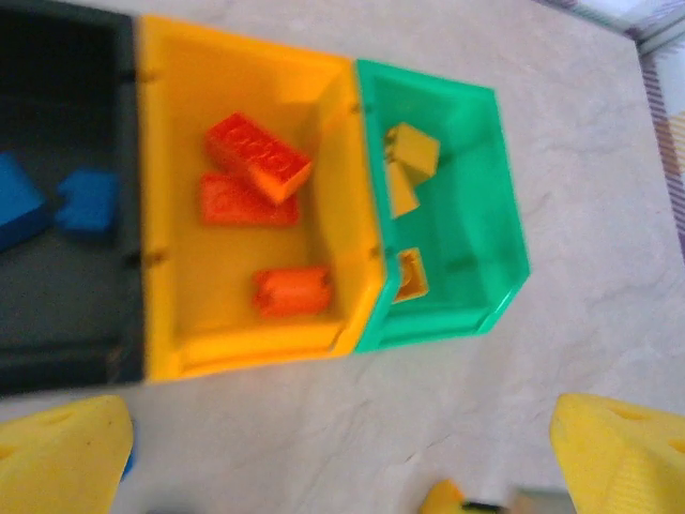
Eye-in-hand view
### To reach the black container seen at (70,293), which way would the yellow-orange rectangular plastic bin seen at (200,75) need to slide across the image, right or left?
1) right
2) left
2

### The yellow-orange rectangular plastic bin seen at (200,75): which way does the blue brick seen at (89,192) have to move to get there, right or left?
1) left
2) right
2

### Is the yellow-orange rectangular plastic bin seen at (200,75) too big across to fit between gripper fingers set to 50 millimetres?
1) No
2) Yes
2

